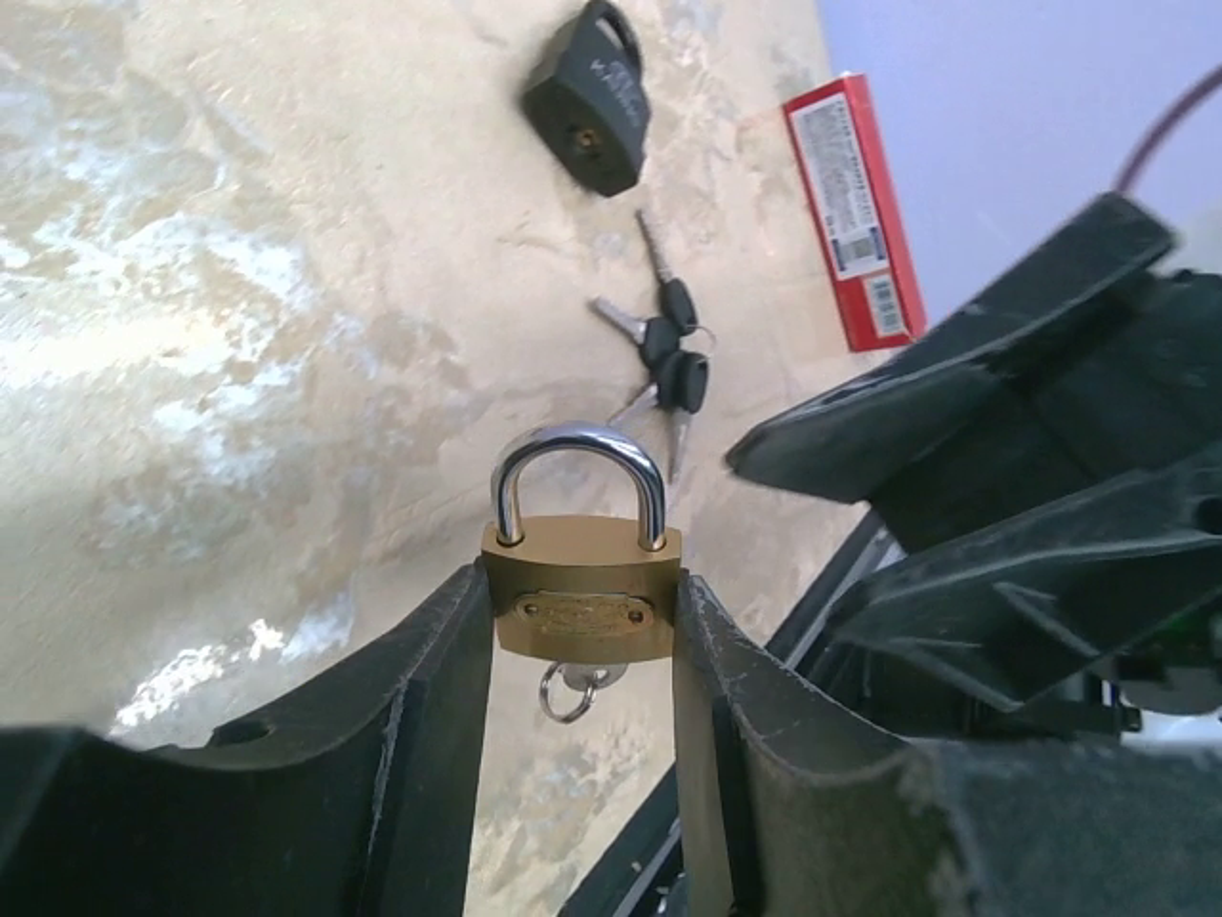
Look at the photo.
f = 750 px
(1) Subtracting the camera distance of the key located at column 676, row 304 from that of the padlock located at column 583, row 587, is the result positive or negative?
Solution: negative
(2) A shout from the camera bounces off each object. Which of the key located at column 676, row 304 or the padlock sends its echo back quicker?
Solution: the padlock
